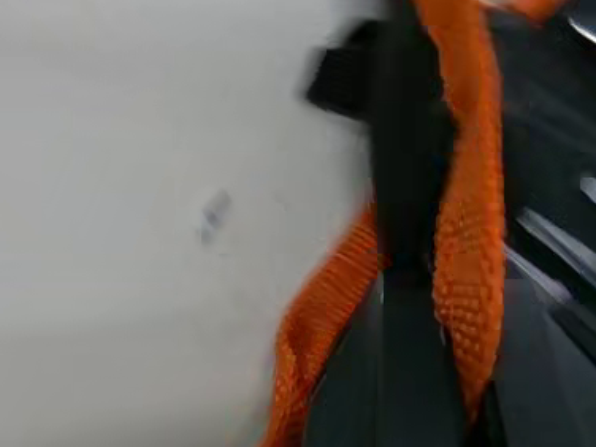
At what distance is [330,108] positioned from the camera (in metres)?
0.133

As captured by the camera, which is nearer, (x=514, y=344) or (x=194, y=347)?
(x=514, y=344)

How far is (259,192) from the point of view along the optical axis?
0.118 meters

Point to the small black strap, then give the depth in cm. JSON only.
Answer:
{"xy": [341, 81], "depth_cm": 13.5}

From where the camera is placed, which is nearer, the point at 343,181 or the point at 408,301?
the point at 408,301

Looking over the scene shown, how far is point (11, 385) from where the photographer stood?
0.093m

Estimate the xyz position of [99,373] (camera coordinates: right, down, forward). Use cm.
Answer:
(-2.9, 2.2, 9.6)

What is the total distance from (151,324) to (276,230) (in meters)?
0.027

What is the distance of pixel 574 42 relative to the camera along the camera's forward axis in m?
0.152

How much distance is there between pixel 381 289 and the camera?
0.077 meters

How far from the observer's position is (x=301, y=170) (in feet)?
0.402

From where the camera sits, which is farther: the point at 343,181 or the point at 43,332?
the point at 343,181

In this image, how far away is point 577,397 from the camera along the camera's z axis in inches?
2.34

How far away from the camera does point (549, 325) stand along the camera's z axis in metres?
0.067

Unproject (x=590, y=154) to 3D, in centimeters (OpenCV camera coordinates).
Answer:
(6.5, -1.6, 13.3)

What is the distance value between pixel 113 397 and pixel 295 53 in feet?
0.266

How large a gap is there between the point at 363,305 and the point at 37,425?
1.90 inches
